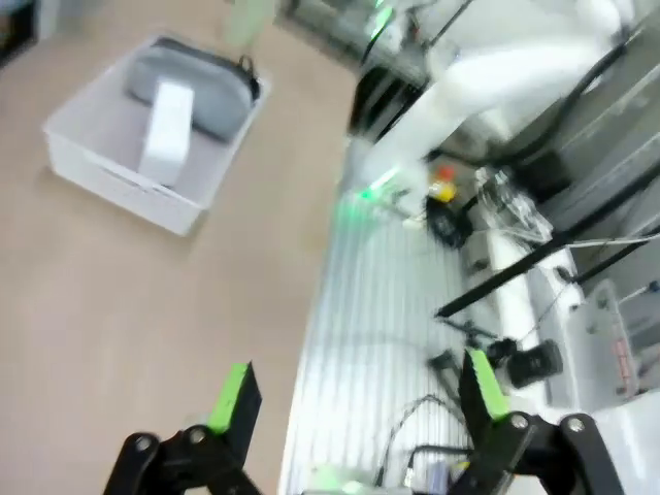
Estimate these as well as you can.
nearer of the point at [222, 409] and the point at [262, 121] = point at [222, 409]
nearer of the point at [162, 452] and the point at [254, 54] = point at [162, 452]
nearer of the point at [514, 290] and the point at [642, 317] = point at [514, 290]
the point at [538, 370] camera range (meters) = 0.668
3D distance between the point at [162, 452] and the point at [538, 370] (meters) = 0.783
